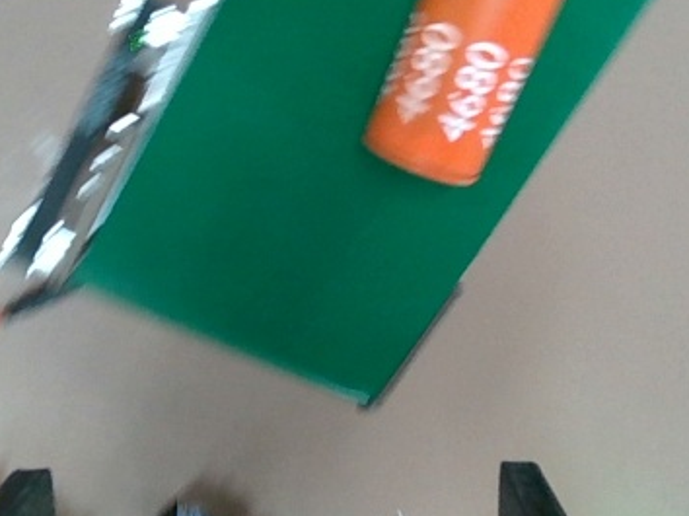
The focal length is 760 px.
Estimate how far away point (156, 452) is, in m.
0.435
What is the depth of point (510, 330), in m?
0.431
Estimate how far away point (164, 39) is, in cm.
30.9
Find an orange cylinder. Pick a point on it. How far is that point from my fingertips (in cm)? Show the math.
Where the fingertips would meet: pixel (281, 482), depth ≈ 16.4 cm
Orange cylinder: pixel (489, 4), depth ≈ 26.3 cm
Forward = object depth - fingertip depth = 26.3 - 16.4 = 9.9 cm
Right of the fingertips ≈ 6.6 cm
Down from the fingertips ≈ -12.9 cm
Total distance = sqrt(forward^2 + right^2 + down^2) = sqrt(9.9^2 + 6.6^2 + (-12.9)^2) = 17.5 cm
